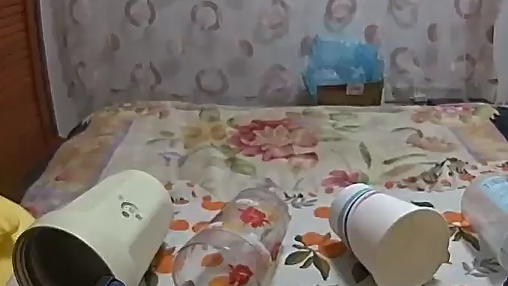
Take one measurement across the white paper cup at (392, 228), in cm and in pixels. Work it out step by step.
Real span ≈ 6.0 cm
Opposite edges: (357, 257), (421, 206)
Span in pixels = √((421 - 357)² + (257 - 206)²) = 82 px
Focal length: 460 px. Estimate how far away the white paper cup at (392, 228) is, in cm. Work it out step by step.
Depth = focal length · real span / span in pixels = 460 · 6.0 / 82 = 33.7 cm
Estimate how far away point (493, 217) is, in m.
0.358
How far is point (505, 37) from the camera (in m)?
2.256
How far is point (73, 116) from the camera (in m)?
2.187
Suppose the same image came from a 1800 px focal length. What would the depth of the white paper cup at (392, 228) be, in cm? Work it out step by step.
Depth = focal length · real span / span in pixels = 1800 · 6.0 / 82 = 131.7 cm
